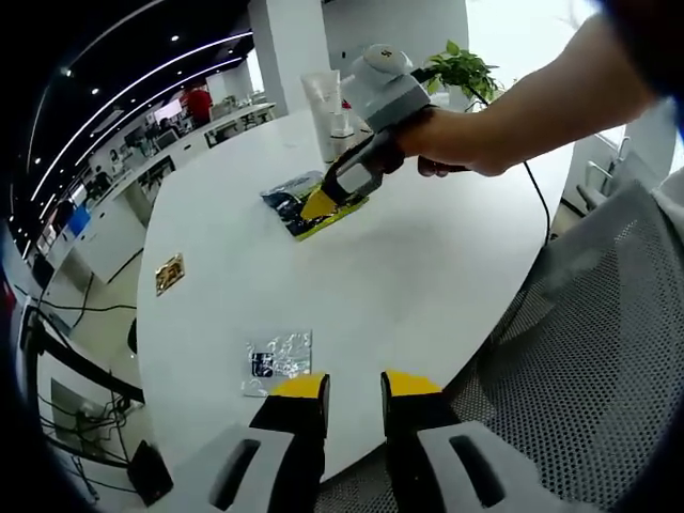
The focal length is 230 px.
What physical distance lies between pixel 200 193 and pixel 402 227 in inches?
18.76

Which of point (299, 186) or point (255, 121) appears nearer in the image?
point (299, 186)

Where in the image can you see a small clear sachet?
(278,361)

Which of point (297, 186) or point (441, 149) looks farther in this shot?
point (297, 186)

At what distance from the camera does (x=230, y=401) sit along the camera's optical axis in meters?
0.155

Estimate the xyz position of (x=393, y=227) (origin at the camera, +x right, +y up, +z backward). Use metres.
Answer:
(0.050, 0.053, -0.268)

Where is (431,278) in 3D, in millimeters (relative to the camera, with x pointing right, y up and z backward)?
(78, -8, -216)

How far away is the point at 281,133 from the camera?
25.55 inches

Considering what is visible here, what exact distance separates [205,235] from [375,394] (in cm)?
34.0

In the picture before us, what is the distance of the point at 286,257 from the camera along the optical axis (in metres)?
0.256

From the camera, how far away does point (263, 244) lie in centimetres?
27.6

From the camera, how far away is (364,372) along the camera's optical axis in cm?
16.7

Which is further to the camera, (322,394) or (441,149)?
(441,149)

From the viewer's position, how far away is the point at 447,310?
0.192 m

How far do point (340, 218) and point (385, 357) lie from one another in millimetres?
184

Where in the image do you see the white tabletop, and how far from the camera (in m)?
(428, 288), 0.210 m

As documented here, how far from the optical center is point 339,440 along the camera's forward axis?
133 mm

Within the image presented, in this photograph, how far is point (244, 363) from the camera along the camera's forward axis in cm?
17.8

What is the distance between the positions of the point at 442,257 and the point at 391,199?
0.121m
